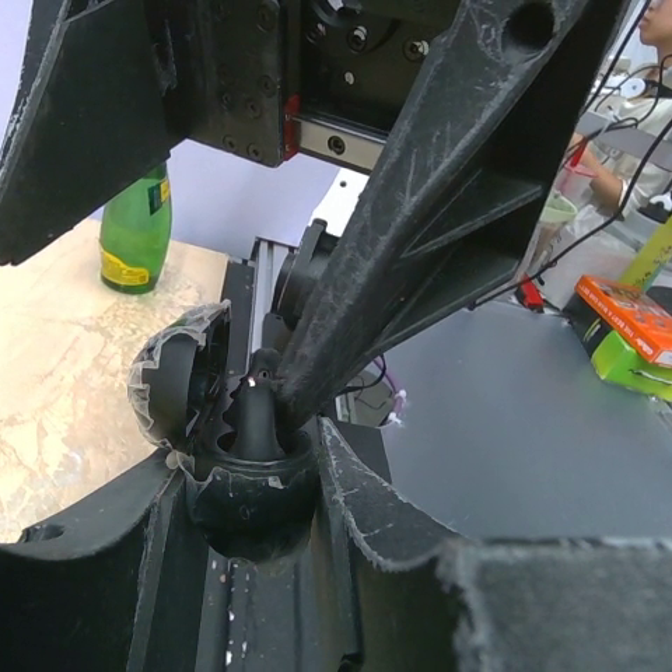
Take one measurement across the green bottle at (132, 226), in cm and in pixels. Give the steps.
Physical span ≈ 6.6 cm
Endpoints: (101, 224), (169, 230)
Span in the image = sqrt((169 - 101)^2 + (230 - 224)^2) = 68 px
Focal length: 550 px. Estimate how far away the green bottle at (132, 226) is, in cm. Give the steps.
Distance from the camera = focal length * physical span / span in the image = 550 * 6.6 / 68 = 53.4 cm
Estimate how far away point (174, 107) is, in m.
0.17
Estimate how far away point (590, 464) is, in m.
0.54
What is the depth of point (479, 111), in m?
0.09
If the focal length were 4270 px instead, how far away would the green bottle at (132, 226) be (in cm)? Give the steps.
Distance from the camera = focal length * physical span / span in the image = 4270 * 6.6 / 68 = 414.4 cm
